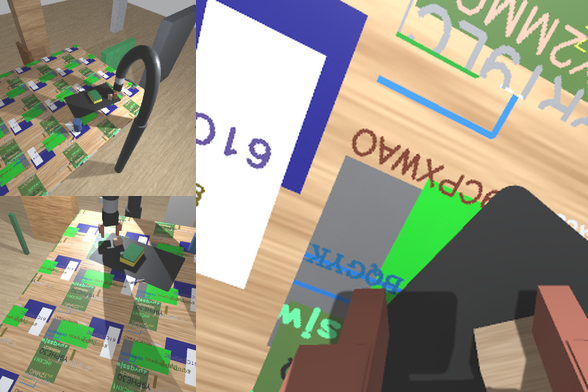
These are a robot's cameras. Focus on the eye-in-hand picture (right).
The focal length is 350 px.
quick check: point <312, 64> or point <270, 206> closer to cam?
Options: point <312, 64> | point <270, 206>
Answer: point <312, 64>
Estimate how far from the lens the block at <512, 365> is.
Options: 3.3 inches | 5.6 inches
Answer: 5.6 inches
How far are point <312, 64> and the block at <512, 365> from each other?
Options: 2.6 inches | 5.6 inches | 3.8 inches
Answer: 5.6 inches
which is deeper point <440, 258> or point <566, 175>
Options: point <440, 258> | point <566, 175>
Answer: point <440, 258>
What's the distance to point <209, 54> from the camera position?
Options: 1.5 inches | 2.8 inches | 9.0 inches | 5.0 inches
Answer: 5.0 inches
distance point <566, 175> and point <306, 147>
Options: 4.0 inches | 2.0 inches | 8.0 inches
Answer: 4.0 inches
